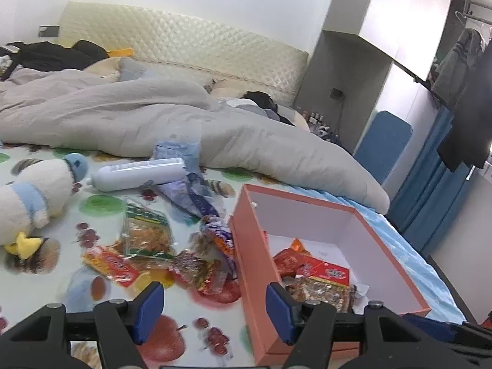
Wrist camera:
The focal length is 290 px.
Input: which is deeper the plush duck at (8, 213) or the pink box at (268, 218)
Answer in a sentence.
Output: Measured from the camera, the farther of the plush duck at (8, 213) and the pink box at (268, 218) is the pink box.
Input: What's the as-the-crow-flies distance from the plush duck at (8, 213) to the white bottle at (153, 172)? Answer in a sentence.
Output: The vector from the plush duck at (8, 213) to the white bottle at (153, 172) has a length of 35.1 centimeters.
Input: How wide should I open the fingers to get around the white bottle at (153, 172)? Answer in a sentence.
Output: For the white bottle at (153, 172), the width is 5.9 centimeters.
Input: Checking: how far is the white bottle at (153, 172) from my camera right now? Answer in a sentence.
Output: The range from the camera to the white bottle at (153, 172) is 64.3 centimeters.
